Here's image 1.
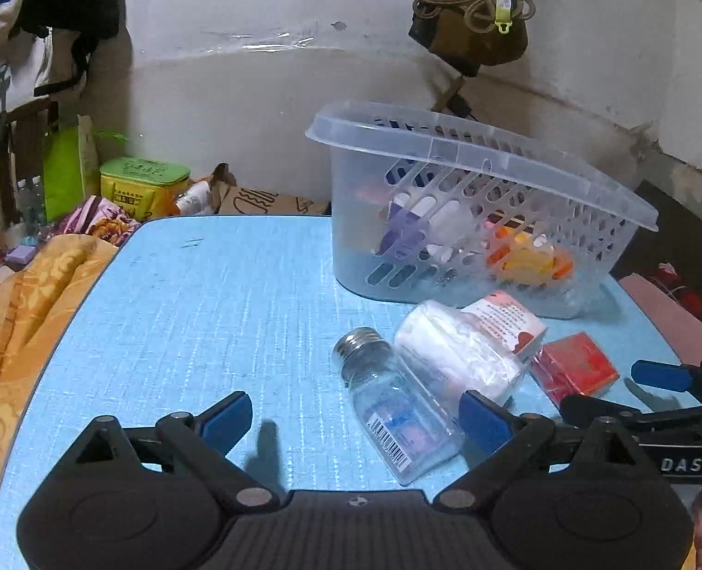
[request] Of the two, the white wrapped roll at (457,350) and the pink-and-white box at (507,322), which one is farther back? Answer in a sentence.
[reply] Comparing the pink-and-white box at (507,322) and the white wrapped roll at (457,350), the more distant object is the pink-and-white box.
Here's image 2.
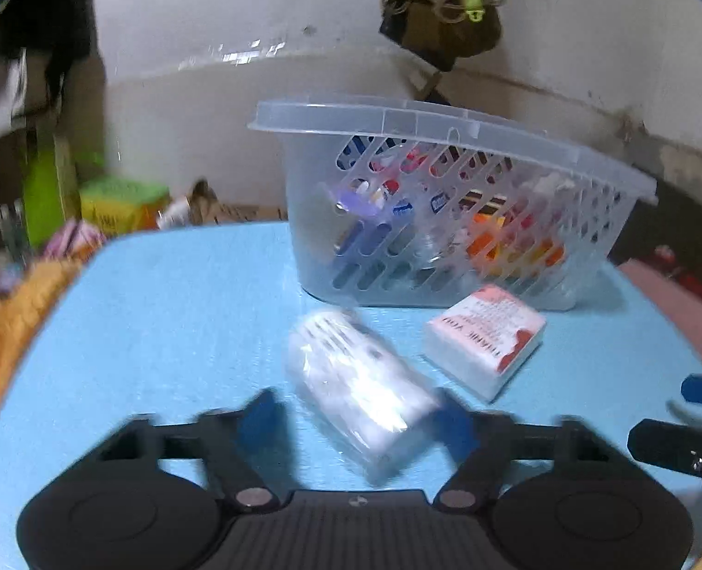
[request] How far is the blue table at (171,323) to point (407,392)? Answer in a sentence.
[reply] In the real scene, the blue table at (171,323) and point (407,392) are separated by 6.5in, point to point.
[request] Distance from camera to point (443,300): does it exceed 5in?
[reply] Yes
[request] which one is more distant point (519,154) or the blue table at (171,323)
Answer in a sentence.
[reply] Of point (519,154) and the blue table at (171,323), the camera is farther from the blue table at (171,323).
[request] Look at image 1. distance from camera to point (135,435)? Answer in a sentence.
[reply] The depth of point (135,435) is 3.2in.
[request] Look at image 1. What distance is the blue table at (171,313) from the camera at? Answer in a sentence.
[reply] Measured from the camera, the blue table at (171,313) is 9.0in away.
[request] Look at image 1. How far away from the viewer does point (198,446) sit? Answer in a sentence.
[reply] Point (198,446) lies at roughly 3.0in from the camera.
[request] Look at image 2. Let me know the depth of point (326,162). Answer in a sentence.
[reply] The range from the camera to point (326,162) is 6.7in.
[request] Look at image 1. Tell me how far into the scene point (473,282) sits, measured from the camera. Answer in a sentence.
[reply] The camera's distance to point (473,282) comes out to 9.8in.
